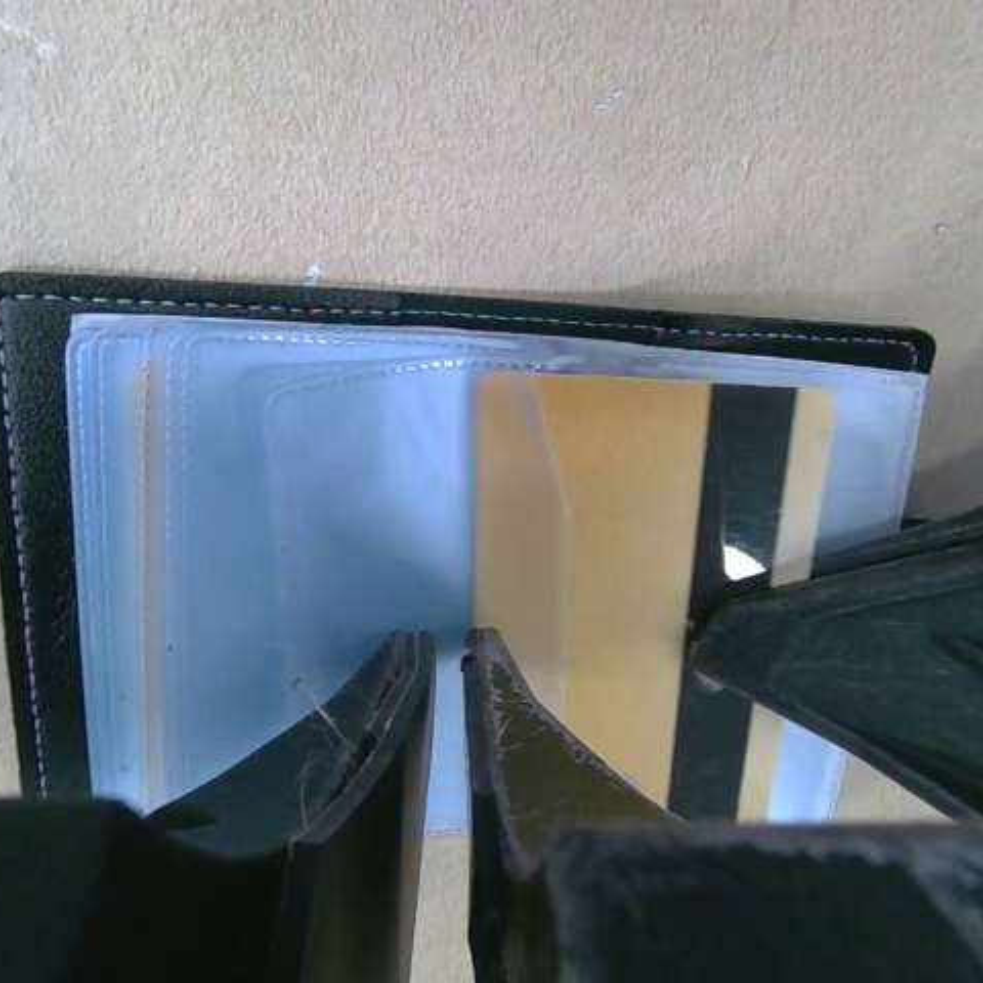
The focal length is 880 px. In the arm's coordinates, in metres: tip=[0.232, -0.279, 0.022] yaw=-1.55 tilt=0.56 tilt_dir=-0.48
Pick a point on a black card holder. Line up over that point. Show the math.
Black card holder: pixel (27, 302)
Spot straight below the gripper: (430, 621)
Offset right in the picture ≈ -0.057 m
Offset up in the picture ≈ 0.058 m
Picture right, in the arm's axes = (cos(yaw), sin(yaw)) = (cos(-1.55), sin(-1.55)) = (0.021, -1.000)
Picture up, in the arm's axes = (-sin(yaw), cos(yaw)) = (1.000, 0.021)
Move = offset right × picture right + offset up × picture up = -0.057 × (0.021, -1.000) + 0.058 × (1.000, 0.021) = (0.057, 0.058) m
Goal = tip + move = (0.232, -0.279) + (0.057, 0.058) = (0.289, -0.221) m
Distance to move = √(0.057² + 0.058²) = 0.081 m
Lined up before moving (within 0.02 m)? 0.081 ≥ 0.02, so no
